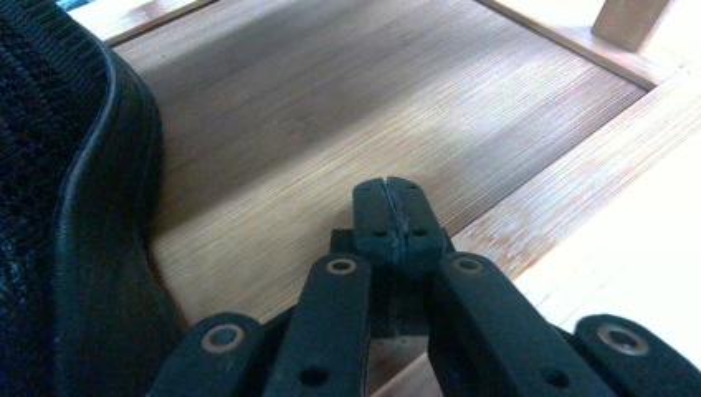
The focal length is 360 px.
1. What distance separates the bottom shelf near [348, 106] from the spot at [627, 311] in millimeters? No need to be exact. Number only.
114
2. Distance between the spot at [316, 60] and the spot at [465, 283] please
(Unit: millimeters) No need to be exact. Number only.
131
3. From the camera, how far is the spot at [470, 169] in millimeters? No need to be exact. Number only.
123
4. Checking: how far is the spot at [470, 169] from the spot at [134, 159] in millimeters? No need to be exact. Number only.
117
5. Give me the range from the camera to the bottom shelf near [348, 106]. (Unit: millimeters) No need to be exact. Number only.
146
